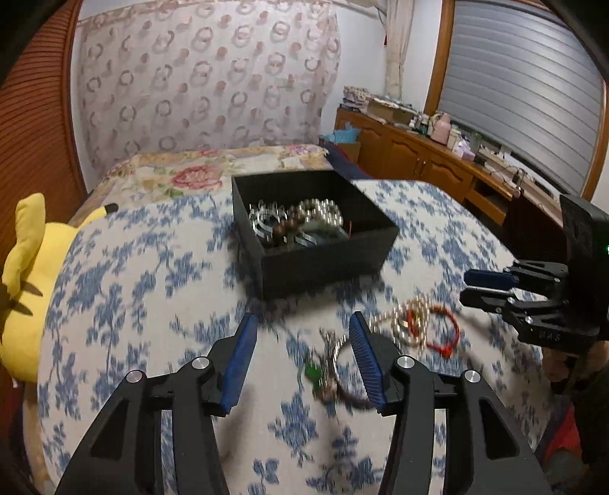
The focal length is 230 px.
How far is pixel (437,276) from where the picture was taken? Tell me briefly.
About 9.6 inches.

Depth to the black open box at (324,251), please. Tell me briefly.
Looks like 6.9 inches.

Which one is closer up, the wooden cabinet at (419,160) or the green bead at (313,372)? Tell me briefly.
The closer one is the green bead.

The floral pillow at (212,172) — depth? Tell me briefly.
Looks like 39.7 inches.

